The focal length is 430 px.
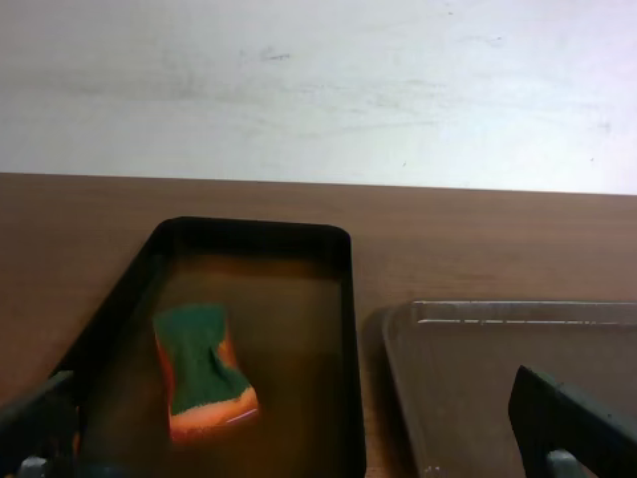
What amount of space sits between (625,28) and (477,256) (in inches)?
13.77

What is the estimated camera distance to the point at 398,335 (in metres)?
0.36

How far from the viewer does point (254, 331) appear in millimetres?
355

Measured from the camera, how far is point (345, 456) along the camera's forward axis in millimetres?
264

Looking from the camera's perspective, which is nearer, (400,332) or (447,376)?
(447,376)

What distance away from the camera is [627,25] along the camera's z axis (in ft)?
1.77

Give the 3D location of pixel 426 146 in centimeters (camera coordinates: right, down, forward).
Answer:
(15.1, -12.9, 60.9)

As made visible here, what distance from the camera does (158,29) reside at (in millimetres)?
523

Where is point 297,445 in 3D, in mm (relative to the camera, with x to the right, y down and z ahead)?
(-13, 129, 268)

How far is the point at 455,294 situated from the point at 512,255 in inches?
4.46

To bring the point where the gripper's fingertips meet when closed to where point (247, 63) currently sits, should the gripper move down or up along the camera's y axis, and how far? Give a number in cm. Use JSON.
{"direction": "up", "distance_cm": 25.8}

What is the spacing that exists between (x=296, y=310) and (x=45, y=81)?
0.47m

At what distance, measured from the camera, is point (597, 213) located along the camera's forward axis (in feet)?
1.96

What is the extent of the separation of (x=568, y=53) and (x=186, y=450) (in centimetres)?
61.4

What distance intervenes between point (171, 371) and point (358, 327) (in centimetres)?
15.7

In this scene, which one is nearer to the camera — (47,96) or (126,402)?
(126,402)

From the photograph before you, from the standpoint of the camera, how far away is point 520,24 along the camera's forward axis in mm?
534

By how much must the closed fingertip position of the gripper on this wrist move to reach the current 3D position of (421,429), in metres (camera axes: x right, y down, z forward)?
(0.072, 0.091, 0.189)

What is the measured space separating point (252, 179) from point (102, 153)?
0.22 meters

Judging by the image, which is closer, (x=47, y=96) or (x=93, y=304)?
(x=93, y=304)

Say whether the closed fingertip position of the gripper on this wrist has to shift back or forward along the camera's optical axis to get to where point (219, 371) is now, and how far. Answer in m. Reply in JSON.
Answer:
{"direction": "forward", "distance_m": 0.192}

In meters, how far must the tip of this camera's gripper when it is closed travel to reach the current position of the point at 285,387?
0.22

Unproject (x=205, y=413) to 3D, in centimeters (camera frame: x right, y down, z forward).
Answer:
(-7.1, 11.0, 26.6)

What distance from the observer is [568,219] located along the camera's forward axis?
0.57 metres

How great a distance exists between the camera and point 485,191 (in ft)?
2.09

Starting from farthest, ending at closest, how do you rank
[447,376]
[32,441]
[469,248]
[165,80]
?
1. [165,80]
2. [469,248]
3. [447,376]
4. [32,441]

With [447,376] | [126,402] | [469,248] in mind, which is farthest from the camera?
[469,248]
